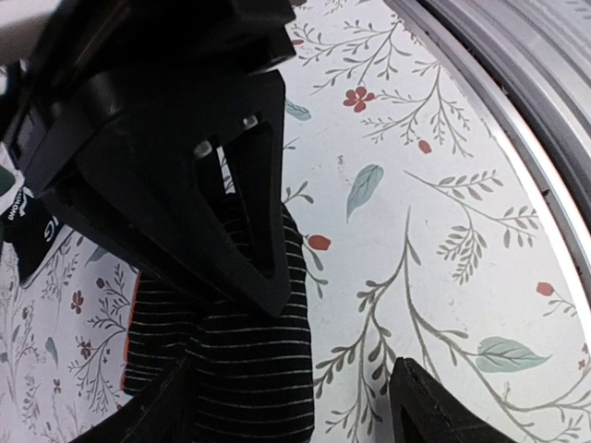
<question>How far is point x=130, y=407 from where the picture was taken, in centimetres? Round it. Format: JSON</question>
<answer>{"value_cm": 6}</answer>
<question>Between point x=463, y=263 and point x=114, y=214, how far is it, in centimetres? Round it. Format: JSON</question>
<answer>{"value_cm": 13}</answer>
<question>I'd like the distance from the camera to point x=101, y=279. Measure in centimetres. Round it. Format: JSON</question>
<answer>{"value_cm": 18}</answer>
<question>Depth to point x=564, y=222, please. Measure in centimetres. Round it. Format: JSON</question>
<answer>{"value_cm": 12}</answer>
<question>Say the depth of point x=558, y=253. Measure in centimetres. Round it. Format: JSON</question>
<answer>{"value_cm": 10}</answer>
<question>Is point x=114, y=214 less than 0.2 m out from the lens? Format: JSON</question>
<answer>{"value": true}</answer>
